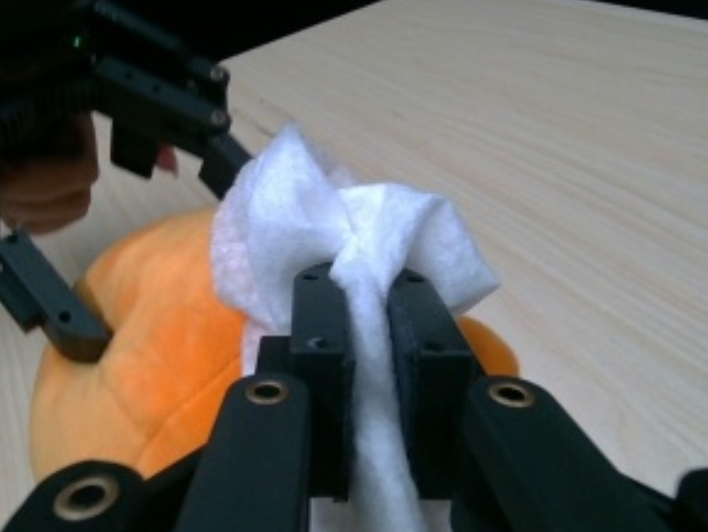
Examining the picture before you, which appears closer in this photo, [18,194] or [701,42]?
[18,194]

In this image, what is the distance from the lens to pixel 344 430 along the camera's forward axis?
7.5 cm

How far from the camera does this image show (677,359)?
21.5 cm

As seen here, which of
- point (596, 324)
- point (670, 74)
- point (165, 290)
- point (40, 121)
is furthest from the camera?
point (670, 74)

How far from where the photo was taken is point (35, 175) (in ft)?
0.608

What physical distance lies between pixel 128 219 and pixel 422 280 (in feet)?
0.932

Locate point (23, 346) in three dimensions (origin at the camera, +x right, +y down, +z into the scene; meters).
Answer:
(-0.168, 0.041, 0.254)

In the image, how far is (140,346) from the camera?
0.361 ft

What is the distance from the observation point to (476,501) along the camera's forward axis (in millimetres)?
68

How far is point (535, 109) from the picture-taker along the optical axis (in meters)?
0.374

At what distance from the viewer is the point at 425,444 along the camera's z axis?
0.078 m

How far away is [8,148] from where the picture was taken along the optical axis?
176 millimetres

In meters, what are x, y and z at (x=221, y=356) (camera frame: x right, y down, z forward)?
(-0.027, 0.018, 0.106)

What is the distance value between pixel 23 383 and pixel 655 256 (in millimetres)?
300

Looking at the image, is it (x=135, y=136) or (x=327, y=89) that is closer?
(x=135, y=136)

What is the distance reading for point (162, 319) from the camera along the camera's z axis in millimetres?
113

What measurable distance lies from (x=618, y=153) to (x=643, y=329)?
13.7cm

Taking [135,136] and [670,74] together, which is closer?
[135,136]

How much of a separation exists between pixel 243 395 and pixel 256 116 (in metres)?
0.383

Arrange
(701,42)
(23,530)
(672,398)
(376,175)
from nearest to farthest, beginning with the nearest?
(23,530) → (672,398) → (376,175) → (701,42)

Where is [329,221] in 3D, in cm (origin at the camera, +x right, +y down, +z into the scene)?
(-0.5, -0.8, 9.5)

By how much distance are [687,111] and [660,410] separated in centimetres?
23.0
